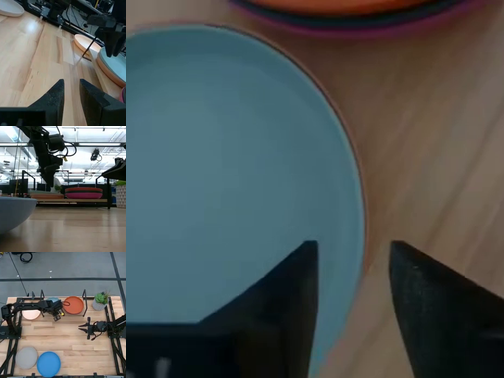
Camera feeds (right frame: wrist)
The pale blue plate at pixel (174,185): left or right of the hand?
left
How far ahead along the tool axis is the pale blue plate at pixel (174,185) from the TCP (metres)? Leave out the unit.
0.081
